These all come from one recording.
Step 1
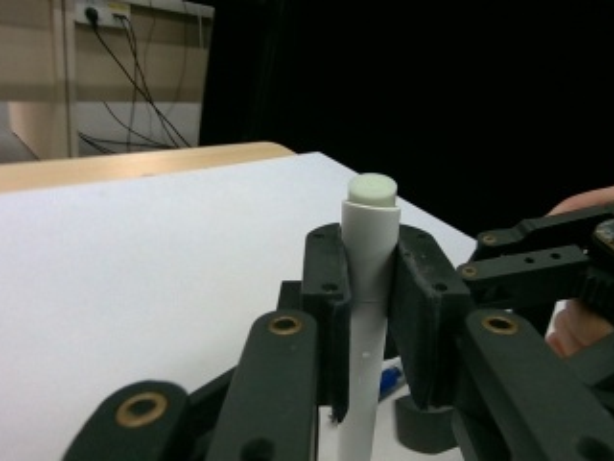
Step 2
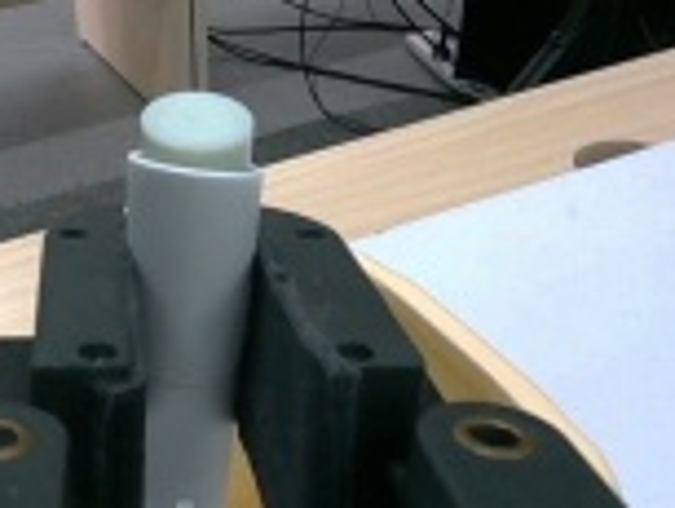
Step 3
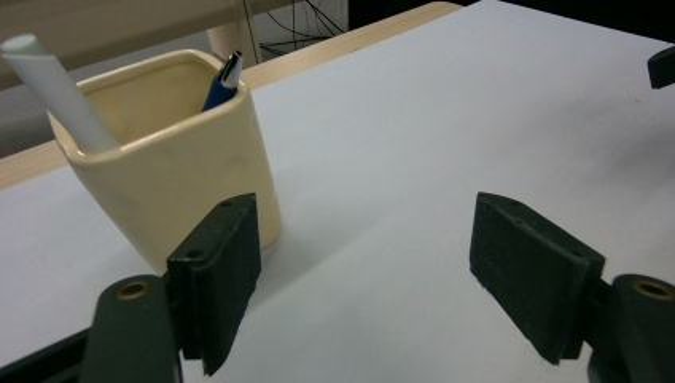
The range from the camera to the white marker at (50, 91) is 116 millimetres.
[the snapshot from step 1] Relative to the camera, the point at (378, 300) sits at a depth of 95 millimetres.
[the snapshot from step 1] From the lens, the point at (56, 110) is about 1497 millimetres away.
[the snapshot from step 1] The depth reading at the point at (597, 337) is 154 millimetres.
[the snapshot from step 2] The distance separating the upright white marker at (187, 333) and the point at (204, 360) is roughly 3 millimetres.
